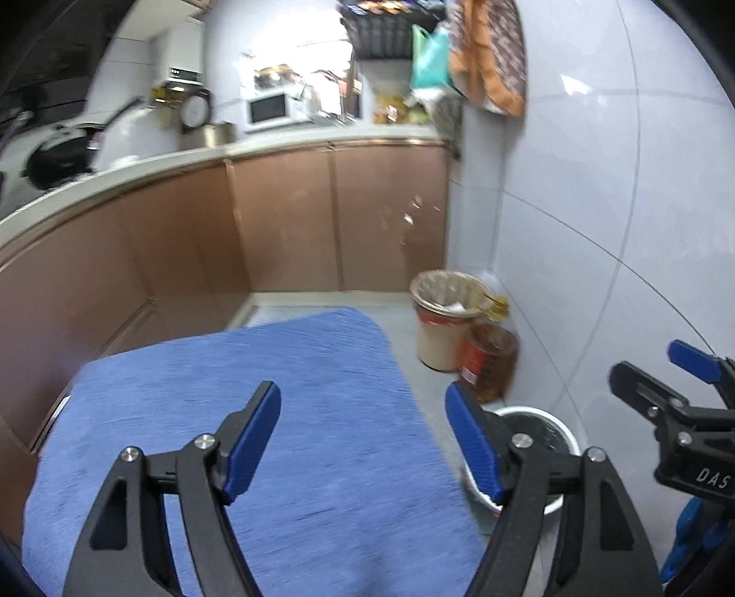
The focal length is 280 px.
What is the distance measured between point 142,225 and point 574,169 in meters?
1.053

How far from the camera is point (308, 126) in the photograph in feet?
4.288

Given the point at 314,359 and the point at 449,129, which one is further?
the point at 449,129

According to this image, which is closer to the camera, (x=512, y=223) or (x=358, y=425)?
(x=358, y=425)

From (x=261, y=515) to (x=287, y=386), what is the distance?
16.3 cm

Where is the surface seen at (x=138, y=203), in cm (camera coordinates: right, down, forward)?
(-60.8, -28.6, 53.7)

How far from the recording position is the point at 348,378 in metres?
0.338

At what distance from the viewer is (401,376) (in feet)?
1.107

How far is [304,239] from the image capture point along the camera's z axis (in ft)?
3.764

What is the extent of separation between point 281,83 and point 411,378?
5.563ft

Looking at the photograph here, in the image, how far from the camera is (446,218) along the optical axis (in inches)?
41.85

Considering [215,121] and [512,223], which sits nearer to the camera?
[512,223]

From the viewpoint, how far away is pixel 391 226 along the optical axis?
109.8 cm

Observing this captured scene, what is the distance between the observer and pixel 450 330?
32.47 inches

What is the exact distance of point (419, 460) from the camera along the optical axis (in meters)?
0.240

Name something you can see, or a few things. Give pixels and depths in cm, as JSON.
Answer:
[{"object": "bin", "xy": [542, 427], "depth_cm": 46.6}]

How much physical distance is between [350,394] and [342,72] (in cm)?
162.9

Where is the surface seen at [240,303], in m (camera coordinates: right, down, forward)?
(-0.559, -0.028, 1.198)
